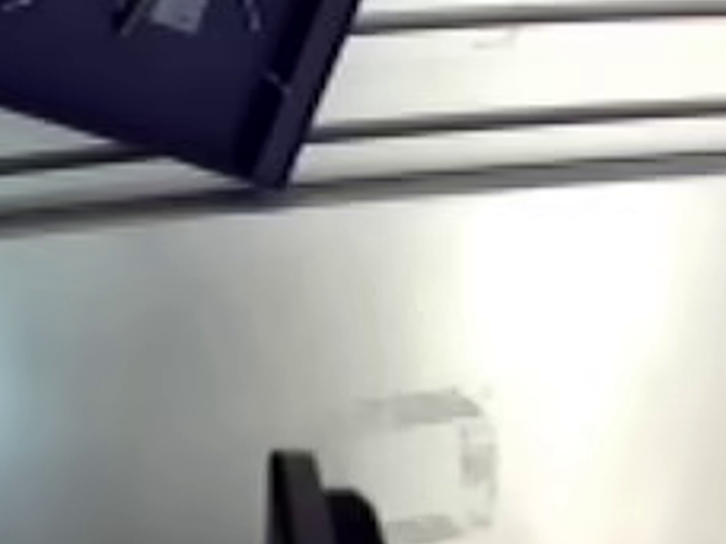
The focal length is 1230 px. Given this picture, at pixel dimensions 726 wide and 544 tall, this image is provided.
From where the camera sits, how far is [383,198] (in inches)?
22.24

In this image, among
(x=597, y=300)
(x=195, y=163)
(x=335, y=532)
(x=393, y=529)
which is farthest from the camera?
(x=393, y=529)

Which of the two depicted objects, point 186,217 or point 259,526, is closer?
point 186,217

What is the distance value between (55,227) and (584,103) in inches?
9.94

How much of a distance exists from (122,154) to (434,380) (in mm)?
191

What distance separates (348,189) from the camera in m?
0.57

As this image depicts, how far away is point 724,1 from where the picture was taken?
1.842ft

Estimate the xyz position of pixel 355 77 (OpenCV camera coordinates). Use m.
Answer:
(-0.003, -0.087, 0.544)

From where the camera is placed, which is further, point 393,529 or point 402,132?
point 393,529

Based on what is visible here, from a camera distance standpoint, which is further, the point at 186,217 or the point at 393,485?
the point at 393,485

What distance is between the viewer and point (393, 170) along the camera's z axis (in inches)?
22.45

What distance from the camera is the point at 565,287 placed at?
59.9cm

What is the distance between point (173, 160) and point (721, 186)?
0.883ft

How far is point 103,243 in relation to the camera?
55.0 centimetres

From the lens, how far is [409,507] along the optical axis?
2.107ft

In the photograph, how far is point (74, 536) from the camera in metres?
0.62

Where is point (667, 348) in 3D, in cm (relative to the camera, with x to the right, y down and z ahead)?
(16.0, 3.8, 62.5)

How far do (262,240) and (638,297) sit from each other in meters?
0.19

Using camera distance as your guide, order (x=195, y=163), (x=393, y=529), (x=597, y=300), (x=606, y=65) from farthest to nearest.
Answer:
(x=393, y=529) > (x=597, y=300) > (x=606, y=65) > (x=195, y=163)

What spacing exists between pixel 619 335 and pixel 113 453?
0.865 ft

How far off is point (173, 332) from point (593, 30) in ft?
0.80

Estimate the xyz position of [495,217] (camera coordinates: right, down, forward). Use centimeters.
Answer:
(6.3, -2.6, 57.8)

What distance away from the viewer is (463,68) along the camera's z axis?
551mm
